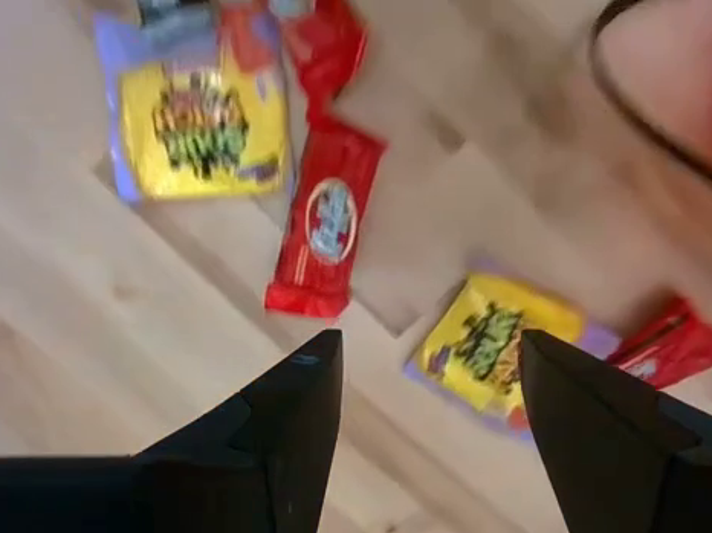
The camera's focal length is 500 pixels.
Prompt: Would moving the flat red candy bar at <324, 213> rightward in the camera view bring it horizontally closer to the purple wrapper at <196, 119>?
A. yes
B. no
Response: B.

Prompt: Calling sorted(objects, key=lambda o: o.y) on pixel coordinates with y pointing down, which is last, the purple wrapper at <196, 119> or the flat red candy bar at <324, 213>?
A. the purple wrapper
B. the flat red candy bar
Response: B.

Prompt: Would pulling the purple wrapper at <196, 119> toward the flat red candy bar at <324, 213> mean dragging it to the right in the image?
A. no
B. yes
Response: B.

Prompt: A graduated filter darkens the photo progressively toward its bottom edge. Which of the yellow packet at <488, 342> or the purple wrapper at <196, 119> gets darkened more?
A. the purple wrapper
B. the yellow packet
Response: B.

